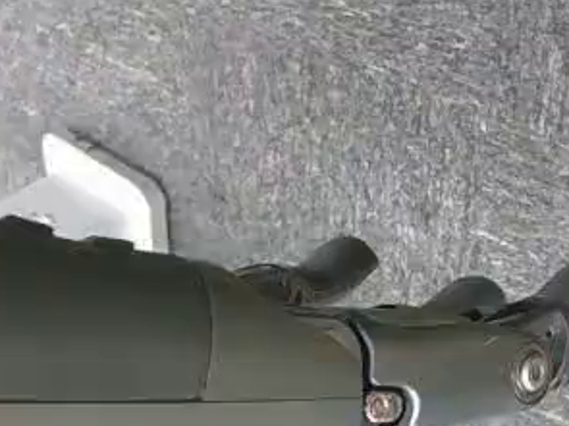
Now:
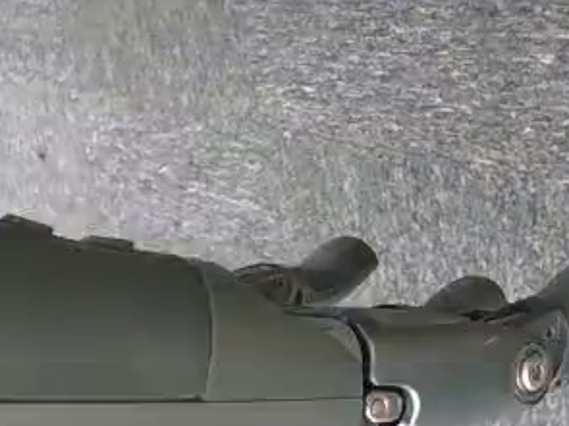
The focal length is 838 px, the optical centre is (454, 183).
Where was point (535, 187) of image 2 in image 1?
[422, 101]
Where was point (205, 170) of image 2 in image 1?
[103, 33]
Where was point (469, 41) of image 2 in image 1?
out of view
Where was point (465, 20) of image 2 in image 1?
out of view
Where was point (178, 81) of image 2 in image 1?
out of view
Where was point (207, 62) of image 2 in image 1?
out of view
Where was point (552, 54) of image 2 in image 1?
out of view
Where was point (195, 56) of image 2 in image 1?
out of view
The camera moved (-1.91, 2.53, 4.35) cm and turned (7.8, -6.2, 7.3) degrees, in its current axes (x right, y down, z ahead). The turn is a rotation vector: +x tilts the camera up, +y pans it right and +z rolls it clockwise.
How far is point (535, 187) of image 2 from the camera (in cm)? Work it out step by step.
Match in image 1: (422, 101)
Lens distortion: small
Without the rotation = (422, 101) rotated by (-7.8, 6.2, -7.3) degrees = (510, 214)
Shift in y = 214 - 187 = 27 px
Pixels from centre = 214 - 183 = 31 px
Depth = (focal length * move down - pixels from centre * move ahead) / shift = (838 * 2.53 - 31 * 4.35) / 27 = (2120.14 - 134.85) / 27 = 1985.29 / 27 = 73.5 cm
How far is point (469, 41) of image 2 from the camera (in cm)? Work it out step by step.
Match in image 1: out of view, so can't triangulate
Depth ~ 74.4 cm
